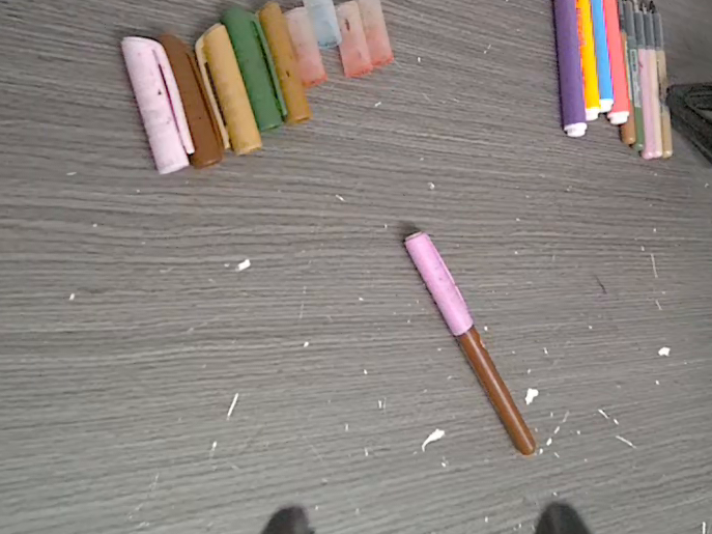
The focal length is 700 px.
**Question:** distance from camera to point (145, 64)? No need to be exact.
**Answer:** 30 centimeters

**Question:** Which is closer to where the photo was taken from, point (534, 108) or the lilac cap @ (438, 283)?
**Answer:** the lilac cap @ (438, 283)

**Question:** Compute the depth of point (406, 60) in camera coordinates. No need to be exact.
**Answer:** 39 centimeters

